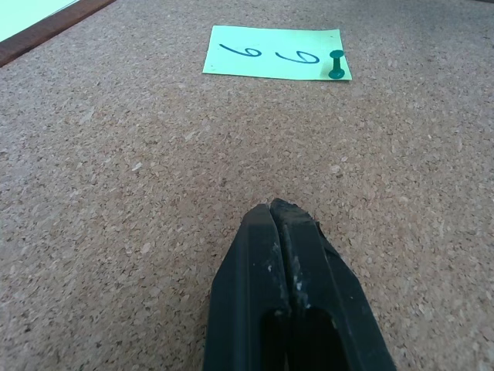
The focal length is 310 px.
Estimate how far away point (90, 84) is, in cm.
15.3
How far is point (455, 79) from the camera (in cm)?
15.7
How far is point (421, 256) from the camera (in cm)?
10.0
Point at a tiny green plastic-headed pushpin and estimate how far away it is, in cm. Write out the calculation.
Pixel: (336, 65)
Opposite edges: (336, 49), (336, 79)
Size in pixels = 79 - 49 = 30 px
True size ≈ 1.4 cm
Distance from the camera = focal length × true size / size in pixels = 310 × 1.4 / 30 = 14.5 cm
